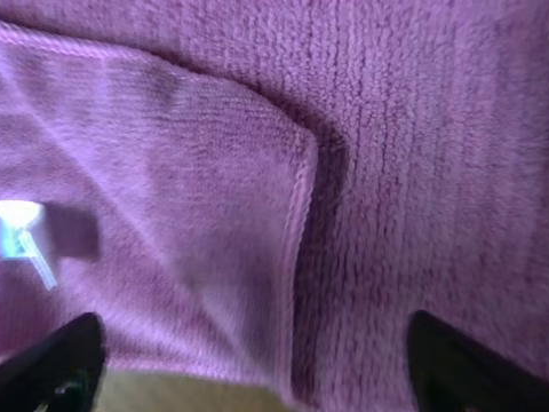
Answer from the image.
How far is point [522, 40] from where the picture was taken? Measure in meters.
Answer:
0.108 meters
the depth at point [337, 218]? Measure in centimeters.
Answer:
11.9 centimeters
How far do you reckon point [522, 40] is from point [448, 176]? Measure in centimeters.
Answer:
4.2 centimeters
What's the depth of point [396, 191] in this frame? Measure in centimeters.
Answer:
11.5 centimeters
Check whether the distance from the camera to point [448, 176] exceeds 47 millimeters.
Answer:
Yes
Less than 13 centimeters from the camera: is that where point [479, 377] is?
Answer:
Yes
